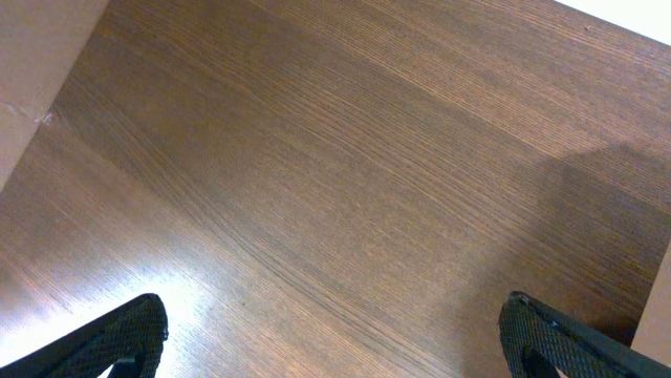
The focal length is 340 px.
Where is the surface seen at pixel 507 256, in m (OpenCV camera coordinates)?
(0.176, 0.069, 0.348)

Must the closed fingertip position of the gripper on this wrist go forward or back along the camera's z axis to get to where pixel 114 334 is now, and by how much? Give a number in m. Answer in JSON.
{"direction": "back", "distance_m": 0.022}

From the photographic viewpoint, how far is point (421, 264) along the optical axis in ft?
1.198

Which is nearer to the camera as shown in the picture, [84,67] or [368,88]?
[368,88]

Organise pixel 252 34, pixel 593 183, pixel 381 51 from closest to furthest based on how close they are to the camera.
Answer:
pixel 593 183
pixel 381 51
pixel 252 34

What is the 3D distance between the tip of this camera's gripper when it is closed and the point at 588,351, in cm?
5.8

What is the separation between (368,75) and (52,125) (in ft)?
1.511

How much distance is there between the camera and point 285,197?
1.327 feet

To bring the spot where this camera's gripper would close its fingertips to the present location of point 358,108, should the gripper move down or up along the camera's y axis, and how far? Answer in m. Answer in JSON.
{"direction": "up", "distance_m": 0.128}

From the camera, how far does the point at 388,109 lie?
0.389 meters

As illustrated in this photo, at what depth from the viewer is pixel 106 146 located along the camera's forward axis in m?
0.466

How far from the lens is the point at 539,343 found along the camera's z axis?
0.078 meters

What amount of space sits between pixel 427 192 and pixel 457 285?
102 mm

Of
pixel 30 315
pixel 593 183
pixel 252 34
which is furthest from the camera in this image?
pixel 30 315

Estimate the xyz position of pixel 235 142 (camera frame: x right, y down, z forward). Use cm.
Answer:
(-12.6, -6.0, 42.6)

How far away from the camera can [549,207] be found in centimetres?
34.4

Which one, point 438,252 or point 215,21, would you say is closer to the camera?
point 438,252

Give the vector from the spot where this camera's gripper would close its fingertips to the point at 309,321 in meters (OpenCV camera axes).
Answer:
(-0.029, 0.115, 0.289)

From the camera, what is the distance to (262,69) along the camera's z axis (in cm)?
42.7

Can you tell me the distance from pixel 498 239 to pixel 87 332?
14.09 inches

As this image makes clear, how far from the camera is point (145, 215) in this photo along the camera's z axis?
1.452ft

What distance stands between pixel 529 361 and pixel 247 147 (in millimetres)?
385

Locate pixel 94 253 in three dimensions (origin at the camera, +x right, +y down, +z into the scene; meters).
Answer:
(-0.325, 0.085, 0.453)

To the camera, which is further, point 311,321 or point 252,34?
point 252,34

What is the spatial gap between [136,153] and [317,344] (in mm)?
340

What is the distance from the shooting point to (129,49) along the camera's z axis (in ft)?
1.556

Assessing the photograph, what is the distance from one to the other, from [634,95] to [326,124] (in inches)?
12.53
